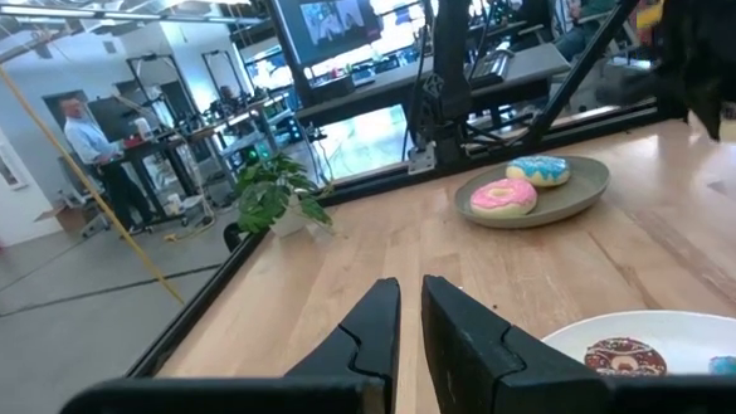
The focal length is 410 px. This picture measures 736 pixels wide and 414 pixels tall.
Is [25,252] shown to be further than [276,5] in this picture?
Yes

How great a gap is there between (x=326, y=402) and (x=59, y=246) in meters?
4.977

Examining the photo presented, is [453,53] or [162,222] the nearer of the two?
[453,53]

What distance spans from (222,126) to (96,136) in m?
1.063

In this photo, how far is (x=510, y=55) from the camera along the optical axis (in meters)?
1.234

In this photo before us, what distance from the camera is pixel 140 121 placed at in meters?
3.673

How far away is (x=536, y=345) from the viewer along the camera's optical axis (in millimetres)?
67

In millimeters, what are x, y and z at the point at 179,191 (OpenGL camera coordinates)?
(-1691, 134, -3644)

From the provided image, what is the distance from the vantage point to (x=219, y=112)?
3967 millimetres

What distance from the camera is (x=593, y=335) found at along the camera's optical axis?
27.7cm

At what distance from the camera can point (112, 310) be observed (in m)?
2.447

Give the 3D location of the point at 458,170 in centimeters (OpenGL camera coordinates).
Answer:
(15.2, 6.1, -68.3)

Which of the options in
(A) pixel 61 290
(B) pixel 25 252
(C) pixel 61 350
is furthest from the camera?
(B) pixel 25 252

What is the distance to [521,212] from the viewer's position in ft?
1.531

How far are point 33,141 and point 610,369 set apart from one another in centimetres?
525.7

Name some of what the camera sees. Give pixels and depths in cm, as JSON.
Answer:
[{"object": "person", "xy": [89, 135], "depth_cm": 350.1}]

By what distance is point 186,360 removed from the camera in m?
0.427

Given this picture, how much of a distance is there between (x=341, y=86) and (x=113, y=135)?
3.311 meters
